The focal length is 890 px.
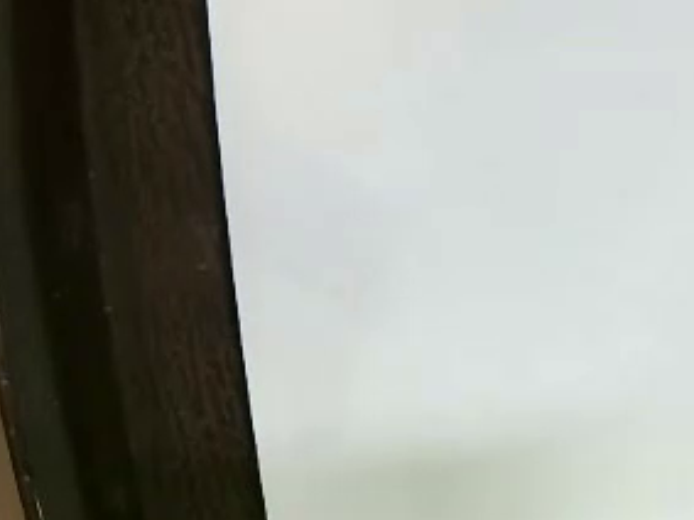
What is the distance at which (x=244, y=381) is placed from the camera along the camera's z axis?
179mm

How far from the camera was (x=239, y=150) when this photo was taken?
0.561 ft

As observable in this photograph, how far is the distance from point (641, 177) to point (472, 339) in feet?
0.173

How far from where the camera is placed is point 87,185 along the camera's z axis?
16.7 centimetres

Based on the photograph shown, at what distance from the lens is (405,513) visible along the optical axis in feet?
0.617

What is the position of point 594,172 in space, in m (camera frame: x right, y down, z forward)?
(0.053, -0.020, 0.187)

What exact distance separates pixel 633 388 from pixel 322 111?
0.095 meters

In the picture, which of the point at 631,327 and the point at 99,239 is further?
the point at 631,327

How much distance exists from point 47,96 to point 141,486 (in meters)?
0.080

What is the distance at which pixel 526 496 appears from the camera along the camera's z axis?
194 mm

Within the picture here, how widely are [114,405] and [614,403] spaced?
4.36 inches

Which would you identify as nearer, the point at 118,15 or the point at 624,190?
the point at 118,15

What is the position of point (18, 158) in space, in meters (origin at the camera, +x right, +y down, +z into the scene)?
(-0.063, -0.020, 0.162)

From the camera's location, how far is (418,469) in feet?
0.614

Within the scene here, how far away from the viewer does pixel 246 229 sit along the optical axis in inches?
6.83

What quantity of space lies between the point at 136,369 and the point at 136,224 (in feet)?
0.094

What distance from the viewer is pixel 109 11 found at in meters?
0.165

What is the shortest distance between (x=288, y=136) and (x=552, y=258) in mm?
62

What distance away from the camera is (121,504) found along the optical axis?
17.5cm

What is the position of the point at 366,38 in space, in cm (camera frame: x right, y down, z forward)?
(0.3, -4.4, 17.3)
